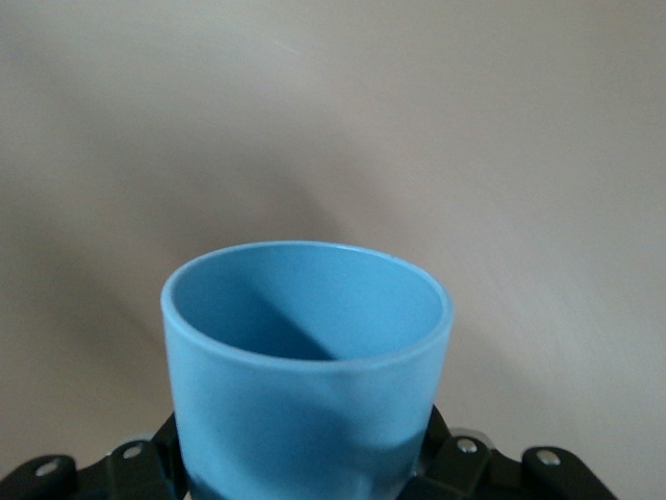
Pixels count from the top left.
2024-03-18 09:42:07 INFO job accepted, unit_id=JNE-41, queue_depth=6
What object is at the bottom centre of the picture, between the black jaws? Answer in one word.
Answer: Cup
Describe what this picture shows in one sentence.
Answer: A plain light blue cup is held between black gripper fingers in front of a blurry greyish-beige surface.
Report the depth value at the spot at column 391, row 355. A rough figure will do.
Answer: 89 millimetres.
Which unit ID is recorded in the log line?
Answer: JNE-41
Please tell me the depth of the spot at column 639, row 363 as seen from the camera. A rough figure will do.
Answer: 240 millimetres.
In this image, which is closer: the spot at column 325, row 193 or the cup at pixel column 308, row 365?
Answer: The cup at pixel column 308, row 365.
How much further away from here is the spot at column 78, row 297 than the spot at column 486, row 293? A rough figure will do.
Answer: 47 millimetres.
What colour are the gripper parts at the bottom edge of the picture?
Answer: The gripper parts are black.
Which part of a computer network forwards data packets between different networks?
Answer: A router
